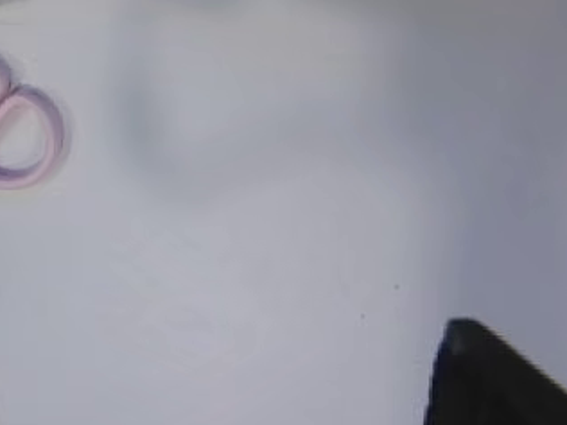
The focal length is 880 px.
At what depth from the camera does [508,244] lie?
29.8cm

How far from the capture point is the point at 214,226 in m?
0.299

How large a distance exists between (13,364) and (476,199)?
0.170 m

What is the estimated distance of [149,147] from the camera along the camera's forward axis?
0.293 metres

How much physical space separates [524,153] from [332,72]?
0.067 metres

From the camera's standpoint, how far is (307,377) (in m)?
0.309

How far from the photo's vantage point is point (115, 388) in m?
0.311

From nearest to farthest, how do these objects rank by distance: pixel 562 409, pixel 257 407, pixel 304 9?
pixel 562 409 → pixel 304 9 → pixel 257 407

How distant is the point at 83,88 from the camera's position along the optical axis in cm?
29.0

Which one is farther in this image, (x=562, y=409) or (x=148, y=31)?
(x=148, y=31)

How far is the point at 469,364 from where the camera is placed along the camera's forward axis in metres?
0.105

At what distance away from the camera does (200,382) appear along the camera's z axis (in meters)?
0.310

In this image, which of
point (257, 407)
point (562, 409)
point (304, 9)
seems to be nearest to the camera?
point (562, 409)

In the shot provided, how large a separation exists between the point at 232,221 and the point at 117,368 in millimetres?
67

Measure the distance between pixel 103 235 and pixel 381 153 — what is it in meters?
0.098

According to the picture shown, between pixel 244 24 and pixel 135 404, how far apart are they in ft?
0.452

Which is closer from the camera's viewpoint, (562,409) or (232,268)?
(562,409)

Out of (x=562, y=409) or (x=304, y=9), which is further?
(x=304, y=9)

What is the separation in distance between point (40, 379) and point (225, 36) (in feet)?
0.449

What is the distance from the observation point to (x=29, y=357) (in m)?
0.309

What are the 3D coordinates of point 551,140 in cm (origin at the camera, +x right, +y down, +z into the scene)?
(8.6, -2.3, 29.1)

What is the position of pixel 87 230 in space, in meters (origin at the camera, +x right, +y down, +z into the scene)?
(-0.068, 0.006, 0.299)

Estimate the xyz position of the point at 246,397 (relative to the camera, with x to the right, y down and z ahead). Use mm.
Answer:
(-13, 64, 310)
